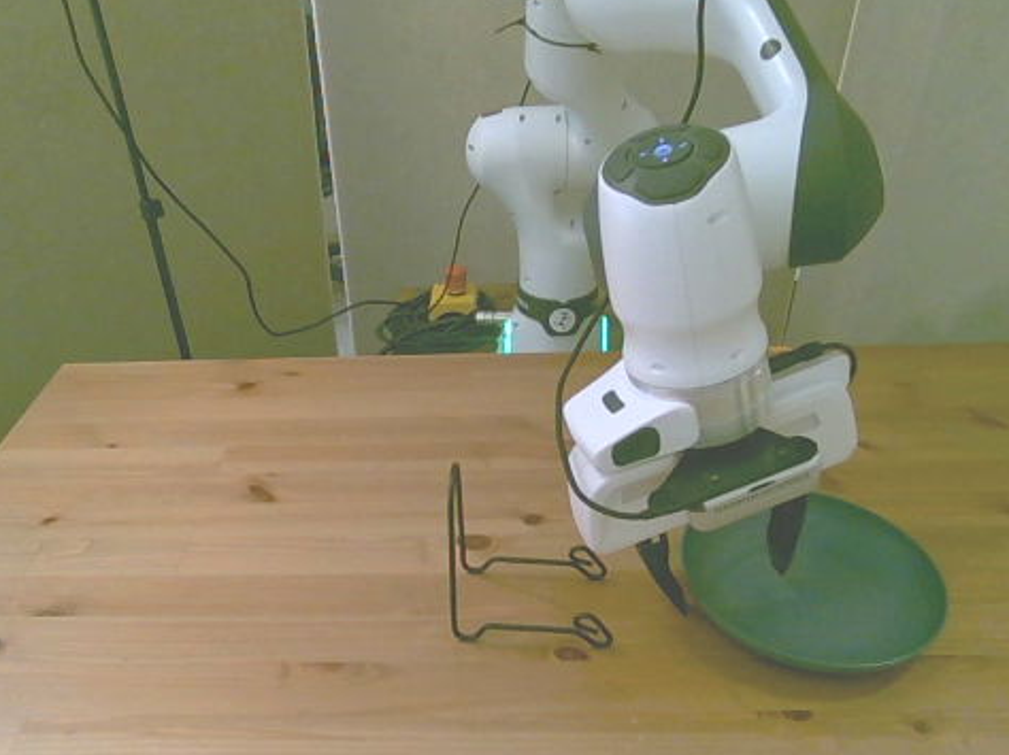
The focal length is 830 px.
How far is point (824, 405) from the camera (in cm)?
53.9
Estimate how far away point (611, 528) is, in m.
0.557
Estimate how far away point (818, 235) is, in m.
0.502
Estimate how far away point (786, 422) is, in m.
0.543
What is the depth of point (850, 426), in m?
0.552
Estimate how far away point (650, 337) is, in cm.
47.8
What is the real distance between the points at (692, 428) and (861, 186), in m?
0.172
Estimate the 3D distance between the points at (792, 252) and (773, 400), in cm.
9.4
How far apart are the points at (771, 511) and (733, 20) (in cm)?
34.8
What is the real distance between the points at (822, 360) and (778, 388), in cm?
3.5
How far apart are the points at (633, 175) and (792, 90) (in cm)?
16.9
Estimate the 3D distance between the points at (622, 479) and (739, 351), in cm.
10.8
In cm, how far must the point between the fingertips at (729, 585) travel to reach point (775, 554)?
4.3
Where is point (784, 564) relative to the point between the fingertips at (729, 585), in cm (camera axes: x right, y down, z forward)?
3.6, -1.9, -1.5
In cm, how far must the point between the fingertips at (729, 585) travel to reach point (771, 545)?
4.5
